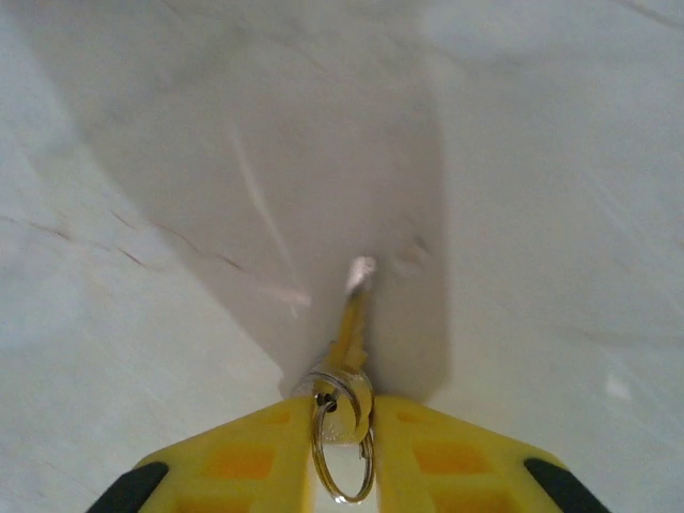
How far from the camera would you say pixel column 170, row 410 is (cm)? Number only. 11.4
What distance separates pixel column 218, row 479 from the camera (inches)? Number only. 2.4
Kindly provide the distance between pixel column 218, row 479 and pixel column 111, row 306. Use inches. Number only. 2.7
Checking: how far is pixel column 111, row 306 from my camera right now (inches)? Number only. 4.3
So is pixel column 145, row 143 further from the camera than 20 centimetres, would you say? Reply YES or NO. NO
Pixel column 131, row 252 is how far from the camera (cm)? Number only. 10.3
